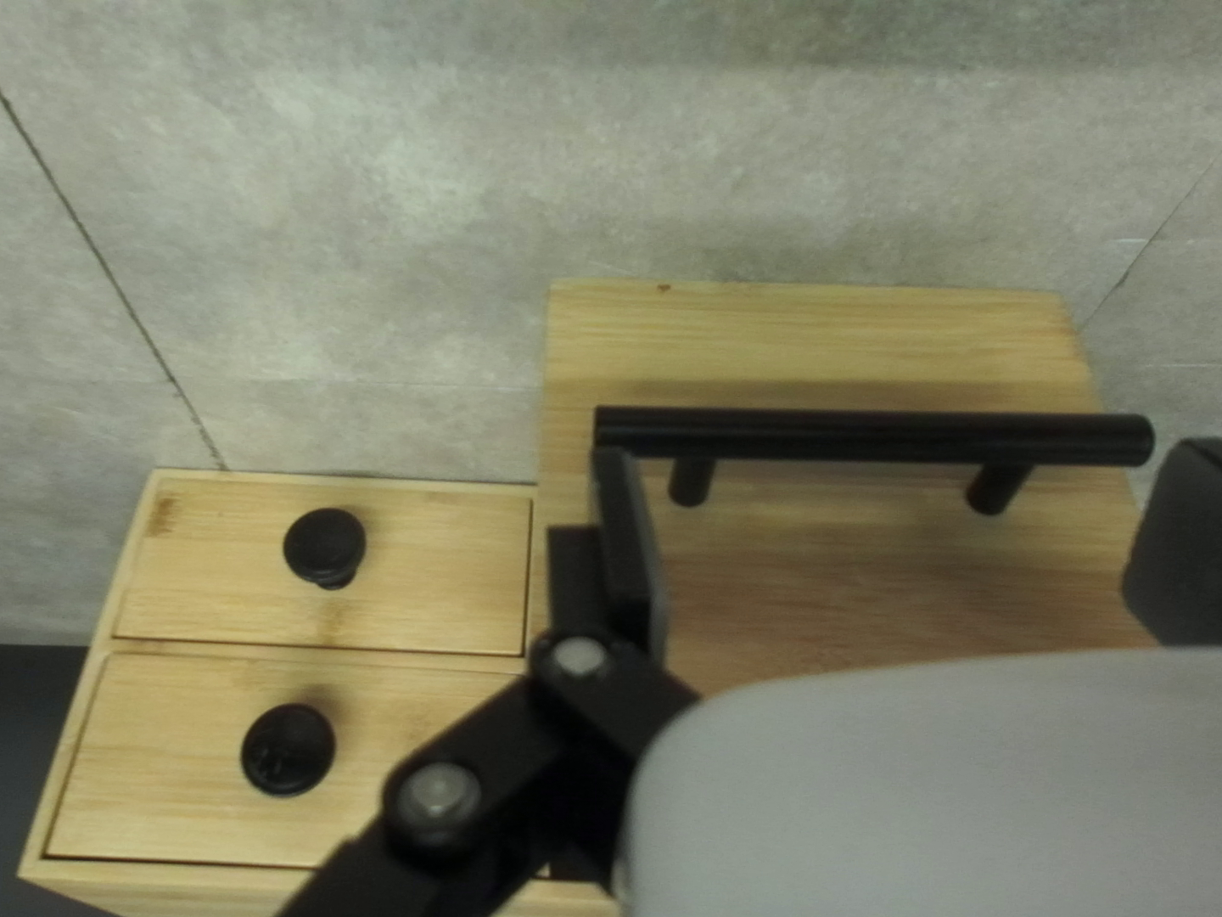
Input: How far should the jaws open to grab the round black knob seen at (323, 546)?
Output: 30 mm
Input: If I'm looking through this camera, how far away is the round black knob seen at (323, 546)?
Output: 346 mm
